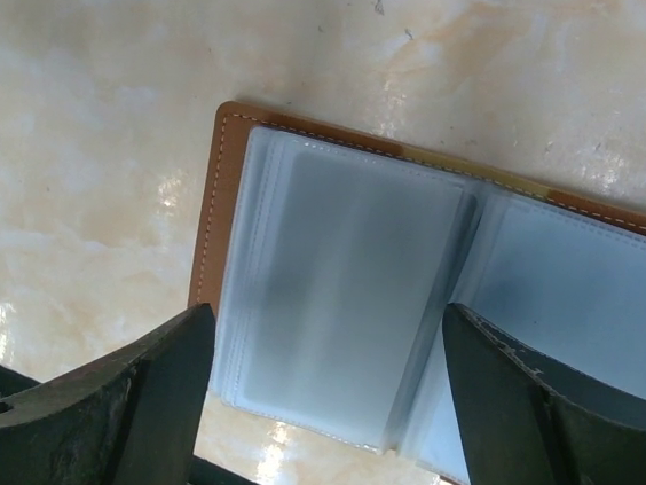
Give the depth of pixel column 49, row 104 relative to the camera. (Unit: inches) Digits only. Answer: 6.8
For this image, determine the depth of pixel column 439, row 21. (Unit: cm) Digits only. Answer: 13.7
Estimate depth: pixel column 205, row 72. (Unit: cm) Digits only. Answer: 15.6
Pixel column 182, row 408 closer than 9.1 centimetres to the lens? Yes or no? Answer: No
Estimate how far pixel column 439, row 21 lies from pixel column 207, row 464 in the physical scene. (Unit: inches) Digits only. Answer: 7.2
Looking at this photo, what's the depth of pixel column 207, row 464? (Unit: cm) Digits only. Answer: 20.2
